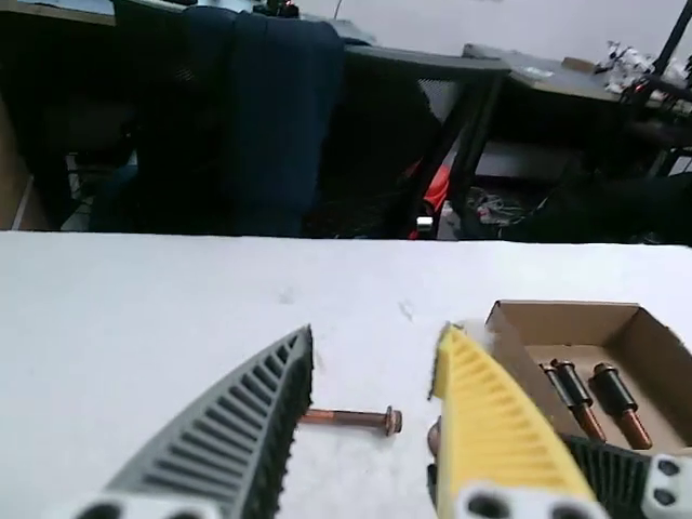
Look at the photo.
Estimate how far from the lens the spot at pixel (425, 348) is. Reply in plain English.
=> I'd estimate 39.5cm.
Can you tell how much farther the camera is from the spot at pixel (501, 164) than from the spot at pixel (249, 213)? Reply in plain English.
=> Around 153.5cm deeper.
Which is at less depth: the spot at pixel (444, 278) or the spot at pixel (625, 30)? Reply in plain English.
=> The nearer one is the spot at pixel (444, 278).
Can you tell how far the spot at pixel (234, 359) is from the camera? Reply in plain English.
=> The depth is 35.3cm.
